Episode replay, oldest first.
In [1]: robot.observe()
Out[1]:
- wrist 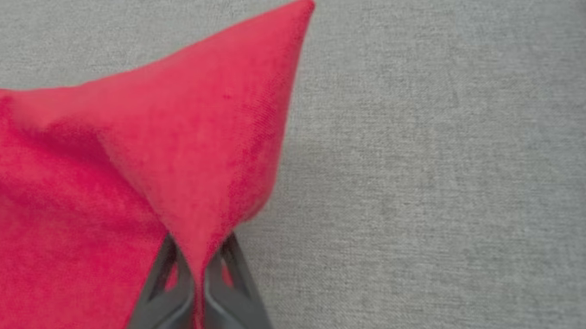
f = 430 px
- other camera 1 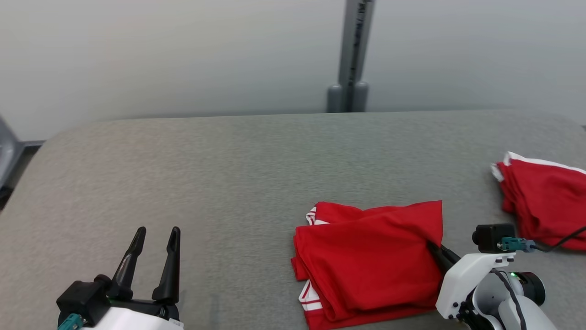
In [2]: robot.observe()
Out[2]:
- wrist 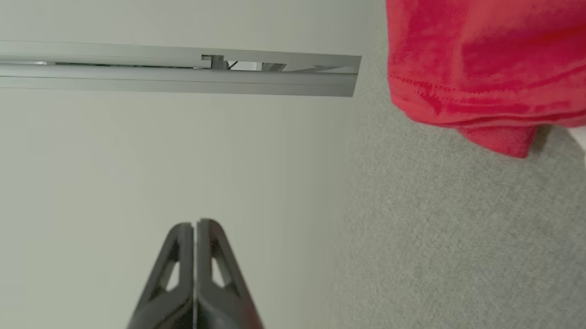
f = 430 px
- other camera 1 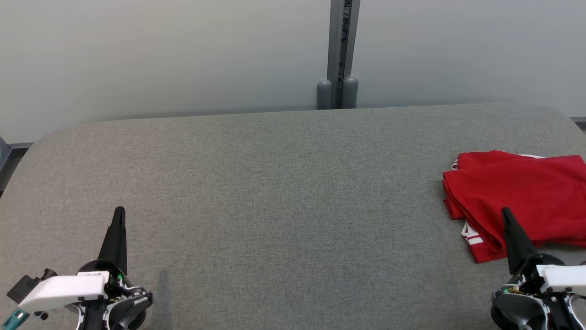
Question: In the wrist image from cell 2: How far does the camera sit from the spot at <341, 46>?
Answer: 27.6 inches

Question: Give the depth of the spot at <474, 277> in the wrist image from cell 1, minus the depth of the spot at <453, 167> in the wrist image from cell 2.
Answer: -3.6 inches

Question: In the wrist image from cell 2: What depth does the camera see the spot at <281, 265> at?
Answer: 33.7 inches

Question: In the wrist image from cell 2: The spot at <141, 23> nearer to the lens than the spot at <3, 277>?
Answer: yes

